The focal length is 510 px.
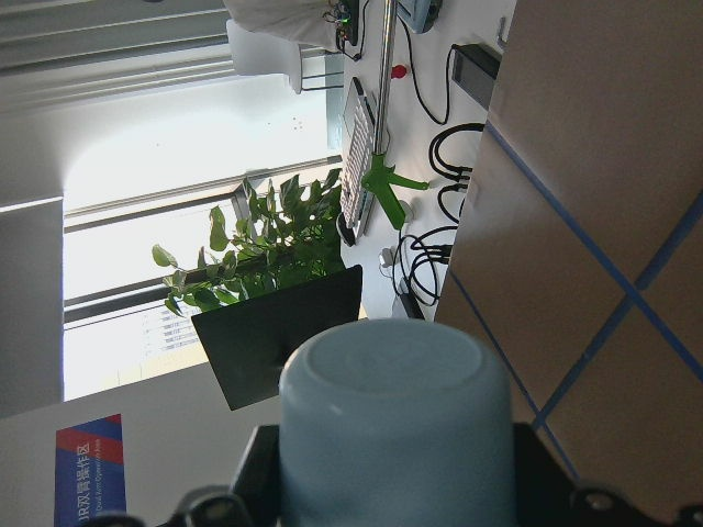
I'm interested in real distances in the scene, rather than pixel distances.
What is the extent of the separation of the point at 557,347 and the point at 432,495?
458mm

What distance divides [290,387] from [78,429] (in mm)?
2707

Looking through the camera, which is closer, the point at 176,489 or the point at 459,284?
the point at 459,284

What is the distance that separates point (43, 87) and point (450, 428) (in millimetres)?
3650

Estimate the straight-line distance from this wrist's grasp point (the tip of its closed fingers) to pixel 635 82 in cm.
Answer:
32.0

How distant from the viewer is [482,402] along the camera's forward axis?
0.361 ft

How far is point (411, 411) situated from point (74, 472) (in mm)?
2638

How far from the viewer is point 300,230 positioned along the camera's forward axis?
297.9cm

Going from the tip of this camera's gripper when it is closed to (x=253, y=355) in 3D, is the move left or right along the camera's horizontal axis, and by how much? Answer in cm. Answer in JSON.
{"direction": "left", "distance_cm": 21.5}

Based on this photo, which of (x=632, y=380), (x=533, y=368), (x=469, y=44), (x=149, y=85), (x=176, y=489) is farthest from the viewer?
(x=149, y=85)

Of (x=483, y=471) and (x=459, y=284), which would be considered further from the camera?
(x=459, y=284)

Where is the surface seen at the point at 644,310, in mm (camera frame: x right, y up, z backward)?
(225, -36, -395)

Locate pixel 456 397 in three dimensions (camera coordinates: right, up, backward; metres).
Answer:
(0.022, -0.028, -0.108)

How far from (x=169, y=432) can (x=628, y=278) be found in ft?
7.817

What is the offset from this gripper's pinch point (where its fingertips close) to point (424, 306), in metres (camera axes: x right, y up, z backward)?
(0.136, -0.033, -0.905)

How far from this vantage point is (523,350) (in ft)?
1.920

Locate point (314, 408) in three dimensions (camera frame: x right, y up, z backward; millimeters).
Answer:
(-8, -31, -110)

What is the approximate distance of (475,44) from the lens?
653mm

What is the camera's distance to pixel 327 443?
4.23 inches

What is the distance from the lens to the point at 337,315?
3.385ft

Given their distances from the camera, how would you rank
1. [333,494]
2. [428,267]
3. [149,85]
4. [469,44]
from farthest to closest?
[149,85], [428,267], [469,44], [333,494]

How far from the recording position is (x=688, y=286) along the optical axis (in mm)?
351

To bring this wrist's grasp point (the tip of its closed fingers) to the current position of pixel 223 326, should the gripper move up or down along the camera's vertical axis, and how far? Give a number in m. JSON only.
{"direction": "down", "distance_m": 0.055}

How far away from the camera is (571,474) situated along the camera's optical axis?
55.1 cm

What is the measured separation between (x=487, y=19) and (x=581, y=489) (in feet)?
2.032

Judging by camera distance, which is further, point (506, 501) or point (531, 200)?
point (531, 200)

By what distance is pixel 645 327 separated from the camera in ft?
1.306
